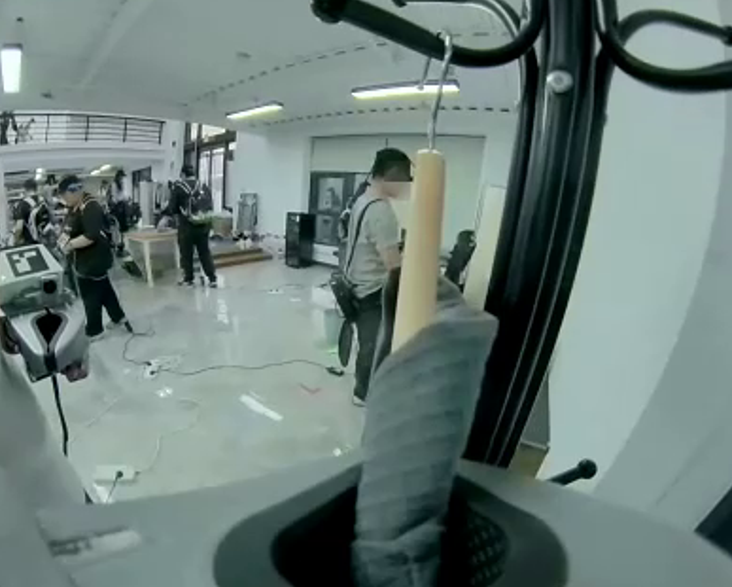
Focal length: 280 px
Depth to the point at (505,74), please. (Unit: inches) About 95 in.
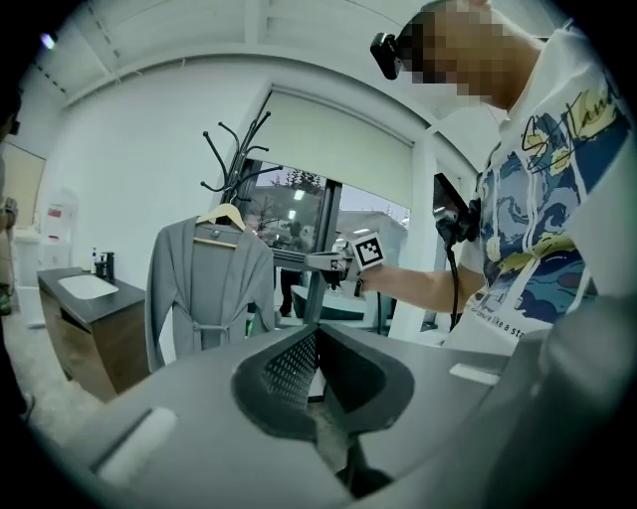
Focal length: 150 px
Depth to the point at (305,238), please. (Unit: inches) About 44 in.
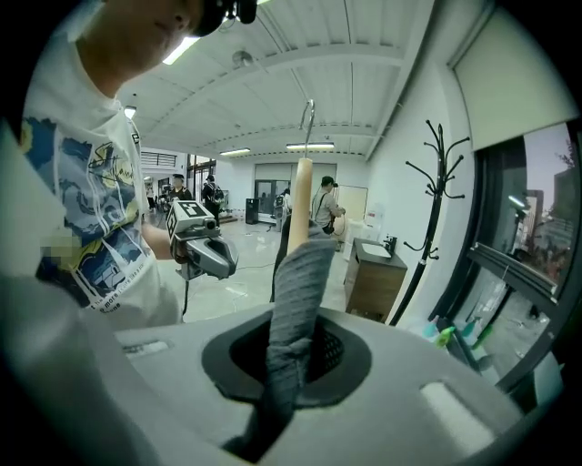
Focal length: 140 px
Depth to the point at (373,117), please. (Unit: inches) About 74 in.
